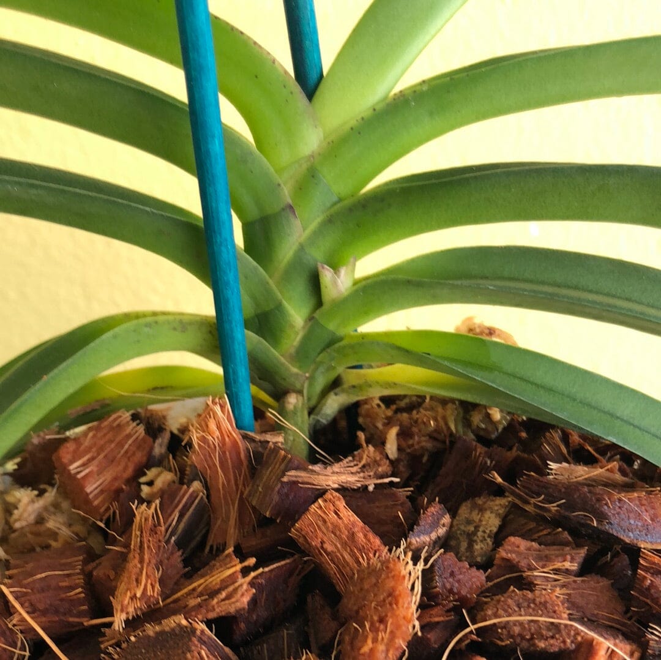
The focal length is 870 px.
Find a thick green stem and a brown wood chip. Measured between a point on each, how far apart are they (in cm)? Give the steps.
Thick green stem: at (295, 423), depth ≈ 19.3 cm
Brown wood chip: at (223, 472), depth ≈ 17.8 cm
Difference in the image plane ≈ 1.6 cm
Depth difference = 19.3 − 17.8 = 1.5 cm
Total distance = √(difference in the image plane² + depth difference²) = √(1.6² + 1.5²) = 2.2 cm
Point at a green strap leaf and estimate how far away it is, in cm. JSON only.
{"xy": [421, 387], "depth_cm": 19.2}
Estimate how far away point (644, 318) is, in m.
0.168
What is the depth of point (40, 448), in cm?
19.5
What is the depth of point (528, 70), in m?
0.178
